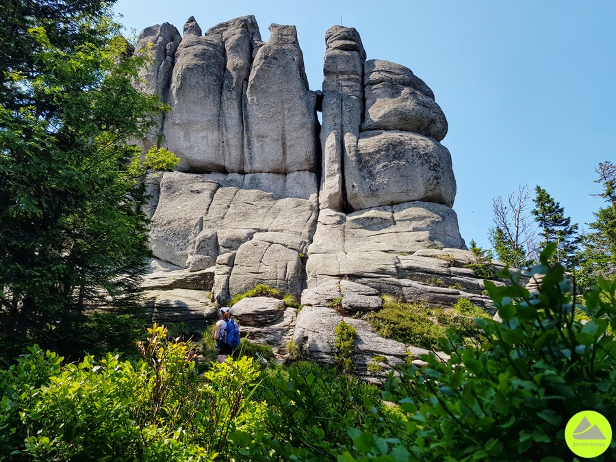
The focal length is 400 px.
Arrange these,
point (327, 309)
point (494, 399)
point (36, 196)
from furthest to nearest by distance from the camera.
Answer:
point (327, 309)
point (36, 196)
point (494, 399)

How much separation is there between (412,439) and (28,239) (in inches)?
422

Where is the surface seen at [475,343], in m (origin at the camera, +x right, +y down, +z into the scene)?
(0.86, 0.58, 2.05)

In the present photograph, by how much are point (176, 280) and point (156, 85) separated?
45.2ft

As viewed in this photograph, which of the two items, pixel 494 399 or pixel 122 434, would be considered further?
pixel 122 434

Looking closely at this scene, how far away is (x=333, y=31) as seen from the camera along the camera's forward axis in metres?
26.6

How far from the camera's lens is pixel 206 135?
24.1 metres

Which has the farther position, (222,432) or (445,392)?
(222,432)

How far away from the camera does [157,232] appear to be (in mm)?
20969

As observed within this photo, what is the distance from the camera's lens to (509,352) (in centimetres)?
136

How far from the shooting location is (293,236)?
19125mm

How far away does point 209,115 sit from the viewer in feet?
79.7

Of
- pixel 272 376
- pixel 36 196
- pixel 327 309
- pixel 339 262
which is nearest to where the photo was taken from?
pixel 272 376

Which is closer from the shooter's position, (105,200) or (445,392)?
(445,392)

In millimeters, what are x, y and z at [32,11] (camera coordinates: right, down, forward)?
(-9147, -7295, 13188)

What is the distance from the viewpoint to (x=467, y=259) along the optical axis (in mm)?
16953

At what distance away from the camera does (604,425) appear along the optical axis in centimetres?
112

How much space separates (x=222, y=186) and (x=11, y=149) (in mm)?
13416

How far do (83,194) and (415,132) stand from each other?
713 inches

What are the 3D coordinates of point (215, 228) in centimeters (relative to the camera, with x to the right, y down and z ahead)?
(-476, -14, 2039)

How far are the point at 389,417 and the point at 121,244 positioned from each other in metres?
10.7

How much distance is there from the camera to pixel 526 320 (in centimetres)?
130

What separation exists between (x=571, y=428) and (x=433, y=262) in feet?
52.1
